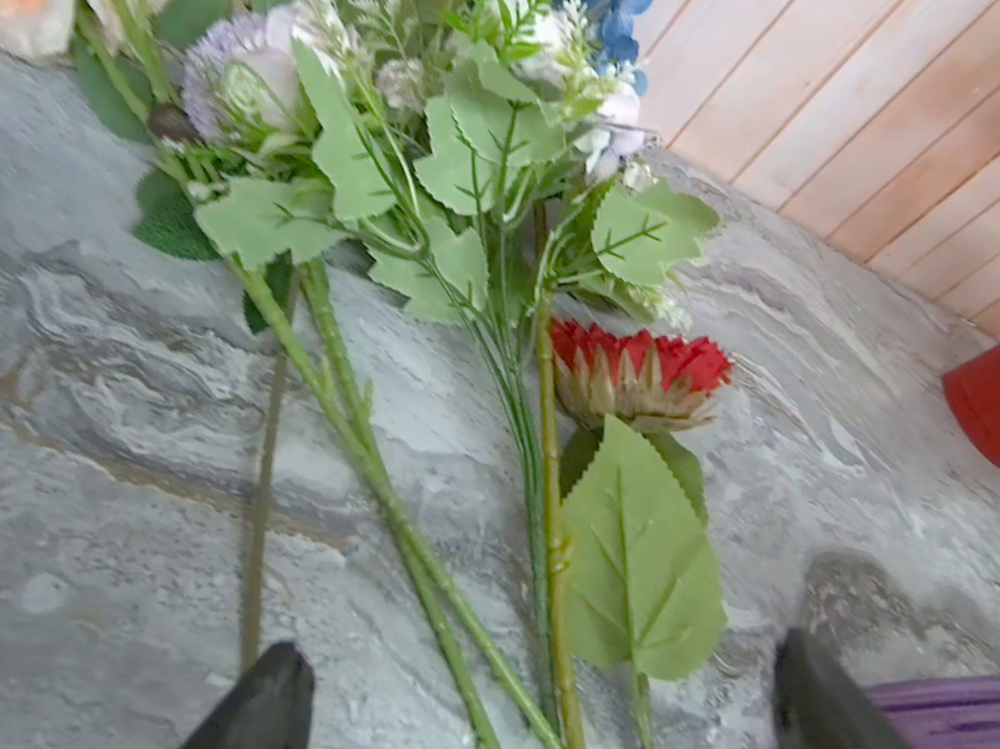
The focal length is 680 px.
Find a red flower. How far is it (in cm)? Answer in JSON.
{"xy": [640, 378], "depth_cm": 29.5}
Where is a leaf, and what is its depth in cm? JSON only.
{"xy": [647, 597], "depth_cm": 27.2}
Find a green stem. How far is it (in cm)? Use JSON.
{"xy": [640, 681], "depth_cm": 26.6}
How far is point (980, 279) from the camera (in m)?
0.76
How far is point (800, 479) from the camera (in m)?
0.41
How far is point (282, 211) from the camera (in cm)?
24.9
